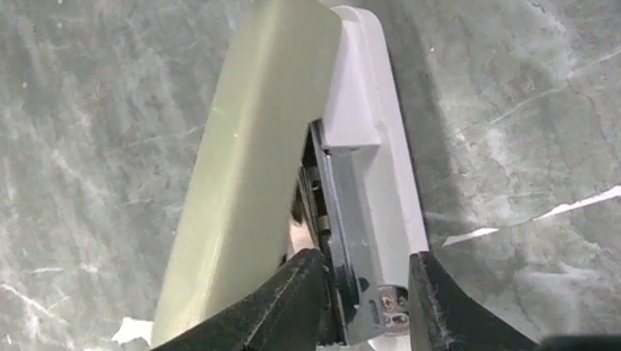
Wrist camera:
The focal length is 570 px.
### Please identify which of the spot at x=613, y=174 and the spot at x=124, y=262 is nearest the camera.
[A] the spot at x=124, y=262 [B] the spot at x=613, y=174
[B]

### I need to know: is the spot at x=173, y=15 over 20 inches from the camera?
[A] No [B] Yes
[A]

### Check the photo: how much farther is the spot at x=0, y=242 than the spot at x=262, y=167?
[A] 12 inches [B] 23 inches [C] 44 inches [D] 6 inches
[D]

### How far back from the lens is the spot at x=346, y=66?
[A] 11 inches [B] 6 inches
[B]

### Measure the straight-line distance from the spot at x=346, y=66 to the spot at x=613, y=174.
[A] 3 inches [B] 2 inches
[A]

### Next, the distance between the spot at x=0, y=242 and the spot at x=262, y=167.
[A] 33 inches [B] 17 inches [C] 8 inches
[C]

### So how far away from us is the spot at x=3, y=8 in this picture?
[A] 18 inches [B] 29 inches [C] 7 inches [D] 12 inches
[D]

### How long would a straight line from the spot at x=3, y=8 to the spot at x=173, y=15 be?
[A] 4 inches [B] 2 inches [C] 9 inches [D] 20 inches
[A]

